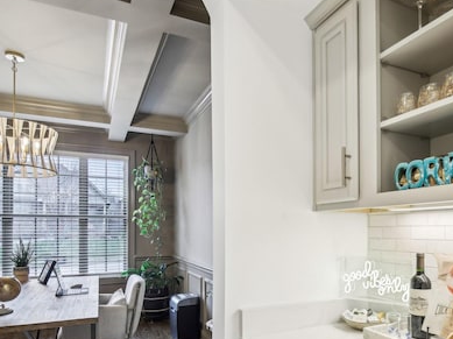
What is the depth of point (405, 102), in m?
1.341
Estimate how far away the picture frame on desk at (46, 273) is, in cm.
382.6
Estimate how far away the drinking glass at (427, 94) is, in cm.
128.2
